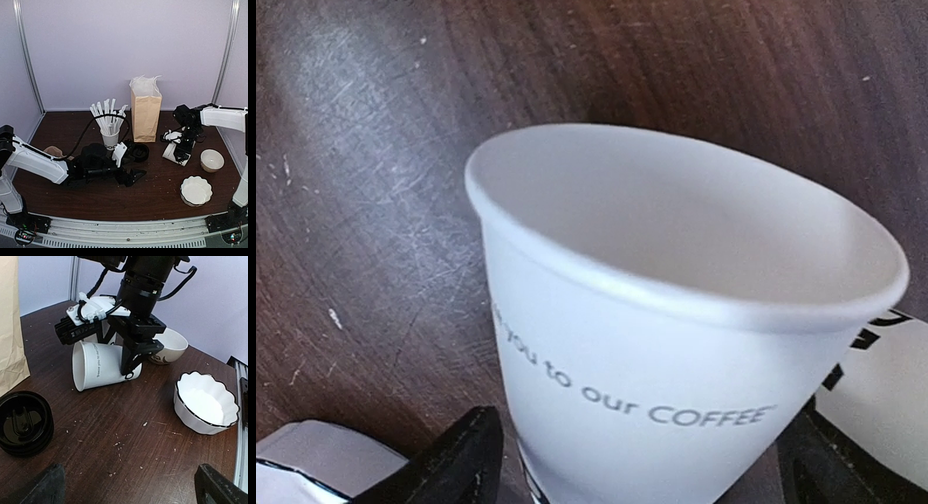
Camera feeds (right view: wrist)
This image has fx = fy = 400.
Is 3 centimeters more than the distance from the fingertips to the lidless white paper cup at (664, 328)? No.
